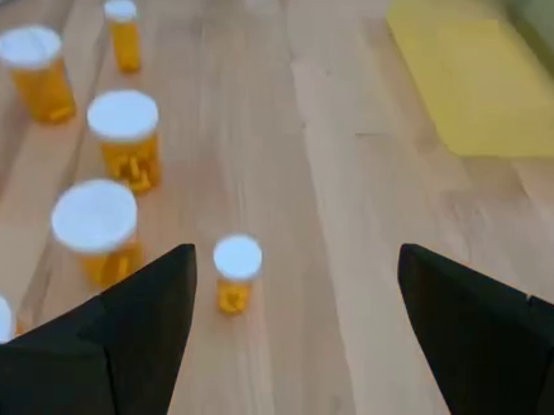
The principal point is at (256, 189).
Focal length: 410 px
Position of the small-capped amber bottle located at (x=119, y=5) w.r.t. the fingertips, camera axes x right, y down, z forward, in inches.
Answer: (-5.1, -6.9, 9.5)
